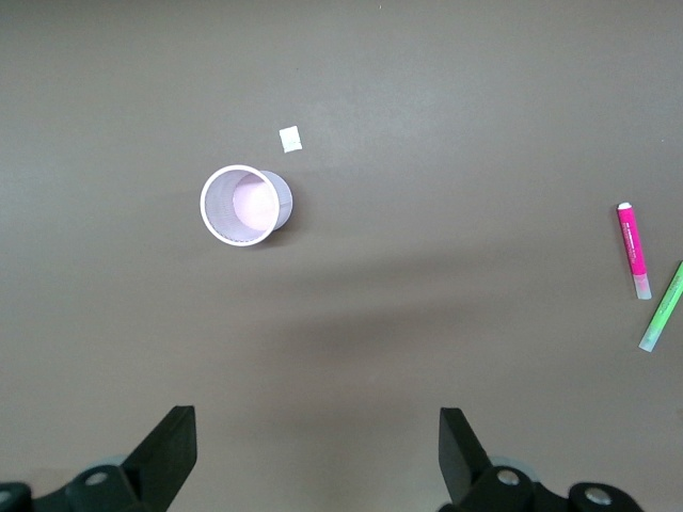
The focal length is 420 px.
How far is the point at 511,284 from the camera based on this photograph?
1.832 feet

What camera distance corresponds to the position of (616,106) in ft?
1.664

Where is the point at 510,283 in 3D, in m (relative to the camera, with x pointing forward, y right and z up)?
(0.558, 0.224, -0.031)

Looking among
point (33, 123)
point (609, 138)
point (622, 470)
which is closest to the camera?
point (609, 138)

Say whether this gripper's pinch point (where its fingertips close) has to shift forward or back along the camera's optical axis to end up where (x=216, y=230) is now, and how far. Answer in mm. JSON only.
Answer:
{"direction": "forward", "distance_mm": 317}

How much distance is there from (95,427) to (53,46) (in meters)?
0.552

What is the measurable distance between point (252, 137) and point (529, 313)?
0.443 m

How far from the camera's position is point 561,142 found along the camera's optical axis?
51.9cm

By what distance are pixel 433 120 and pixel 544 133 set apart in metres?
0.141

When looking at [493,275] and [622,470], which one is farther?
[622,470]

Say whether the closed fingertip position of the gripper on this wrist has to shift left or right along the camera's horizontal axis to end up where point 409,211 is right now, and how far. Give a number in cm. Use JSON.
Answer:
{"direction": "right", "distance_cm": 9.6}

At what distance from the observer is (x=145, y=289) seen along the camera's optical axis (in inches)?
23.39

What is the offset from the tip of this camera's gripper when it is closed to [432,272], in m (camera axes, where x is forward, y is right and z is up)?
(0.398, 0.130, 0.046)

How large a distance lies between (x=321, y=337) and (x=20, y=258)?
45.3 cm

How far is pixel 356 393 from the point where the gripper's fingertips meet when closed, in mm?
459

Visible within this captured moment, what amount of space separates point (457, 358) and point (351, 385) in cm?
15.6

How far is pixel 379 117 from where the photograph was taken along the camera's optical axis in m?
0.528

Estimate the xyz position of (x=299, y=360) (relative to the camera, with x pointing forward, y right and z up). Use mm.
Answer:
(600, -66, -144)

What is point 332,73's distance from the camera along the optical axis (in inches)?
20.53

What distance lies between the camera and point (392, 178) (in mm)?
542

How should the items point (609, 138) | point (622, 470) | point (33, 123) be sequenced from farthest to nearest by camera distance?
point (622, 470) > point (33, 123) > point (609, 138)

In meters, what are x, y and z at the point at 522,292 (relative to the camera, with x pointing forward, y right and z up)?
(0.560, 0.241, -0.044)

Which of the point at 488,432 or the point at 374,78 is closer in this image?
the point at 374,78

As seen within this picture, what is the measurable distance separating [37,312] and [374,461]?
21.69 inches

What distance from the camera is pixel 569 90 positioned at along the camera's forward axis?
19.96 inches

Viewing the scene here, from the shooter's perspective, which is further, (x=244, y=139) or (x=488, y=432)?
(x=488, y=432)

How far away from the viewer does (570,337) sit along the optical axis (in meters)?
0.567
